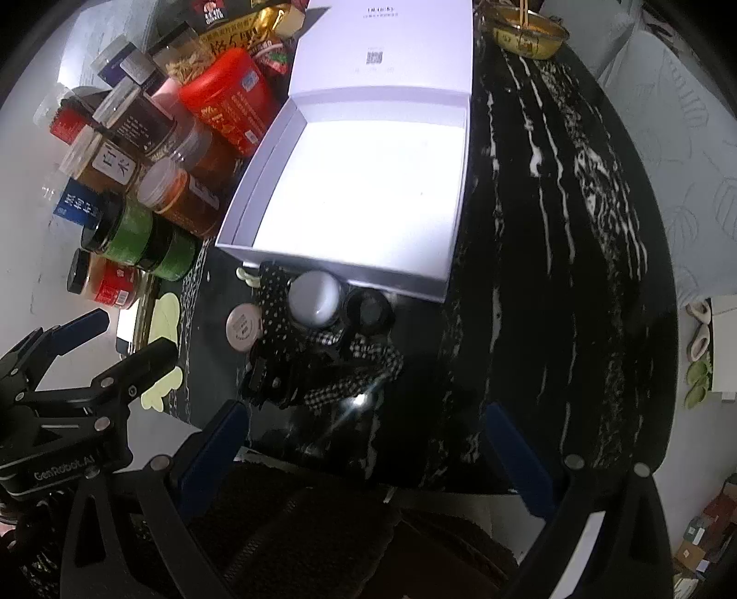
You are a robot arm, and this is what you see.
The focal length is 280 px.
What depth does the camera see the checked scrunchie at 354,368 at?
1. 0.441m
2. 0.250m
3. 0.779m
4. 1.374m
2
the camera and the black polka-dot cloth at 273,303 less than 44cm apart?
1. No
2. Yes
2
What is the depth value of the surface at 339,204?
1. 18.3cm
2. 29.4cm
2
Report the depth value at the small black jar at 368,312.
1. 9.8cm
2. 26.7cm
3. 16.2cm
2
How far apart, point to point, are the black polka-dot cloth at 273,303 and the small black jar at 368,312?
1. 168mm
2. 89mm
2
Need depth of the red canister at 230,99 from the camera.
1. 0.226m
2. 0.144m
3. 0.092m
1
